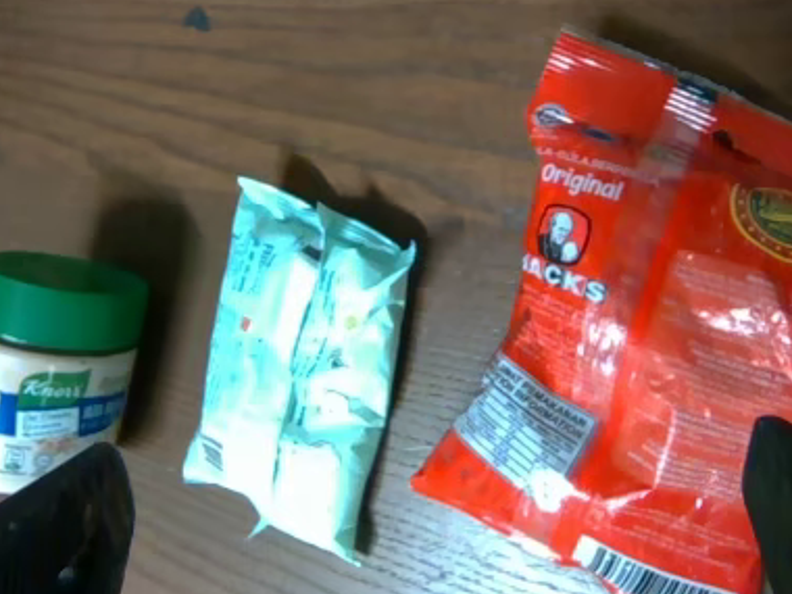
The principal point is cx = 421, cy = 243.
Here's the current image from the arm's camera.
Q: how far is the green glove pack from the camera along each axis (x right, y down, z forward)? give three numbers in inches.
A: (-1.6, 1.4, 9.5)
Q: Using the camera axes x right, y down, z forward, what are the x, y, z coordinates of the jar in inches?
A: (-5.3, 1.0, 9.8)
